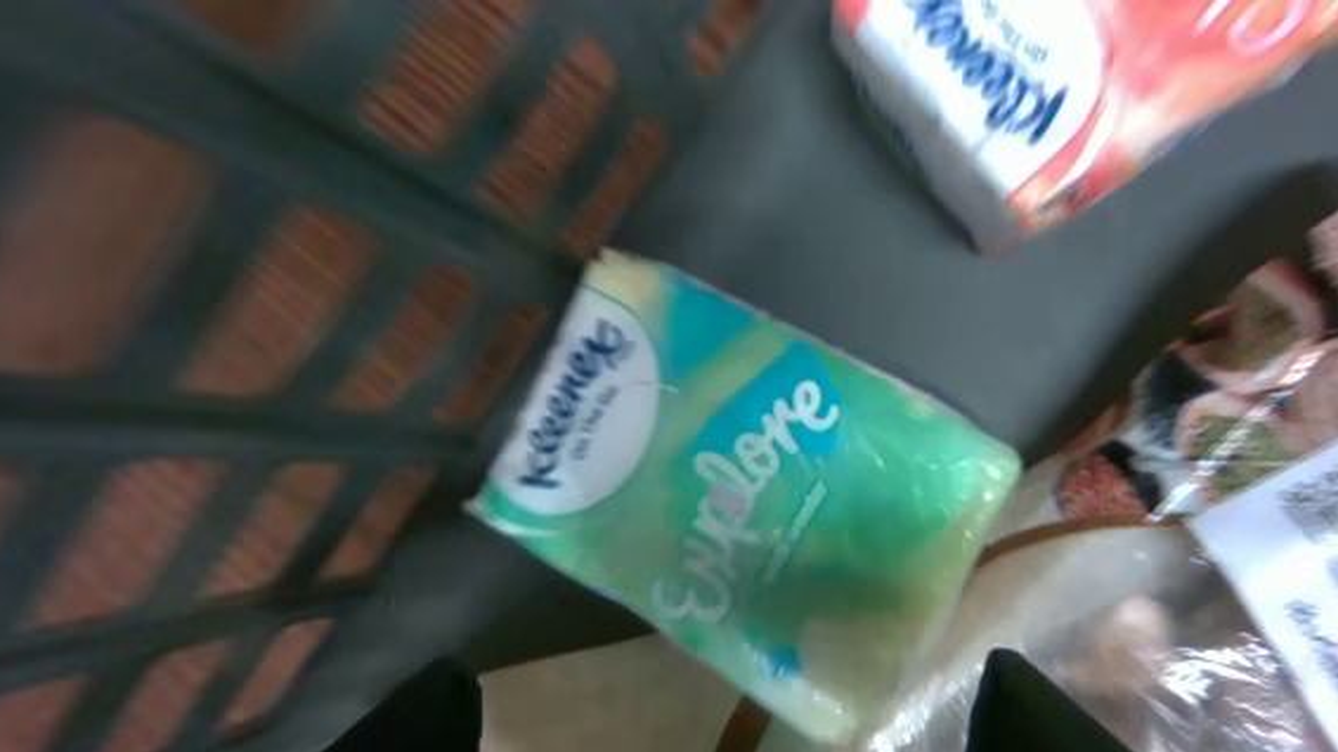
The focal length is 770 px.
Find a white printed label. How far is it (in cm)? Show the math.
Location: (568, 459)
Endpoints: (542, 515), (635, 321)
Size in pixels = sqrt((635 - 542)**2 + (515 - 321)**2) = 215 px
Actual size ~ 3.6 cm
Depth = focal length * actual size / size in pixels = 770 * 3.6 / 215 = 12.9 cm
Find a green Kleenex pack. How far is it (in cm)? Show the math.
Location: (752, 488)
Endpoints: (530, 395), (950, 606)
Size in pixels = sqrt((950 - 530)**2 + (606 - 395)**2) = 470 px
Actual size ~ 7.6 cm
Depth = focal length * actual size / size in pixels = 770 * 7.6 / 470 = 12.5 cm
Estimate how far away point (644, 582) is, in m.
0.125
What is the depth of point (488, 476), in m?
0.149
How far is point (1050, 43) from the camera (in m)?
0.112
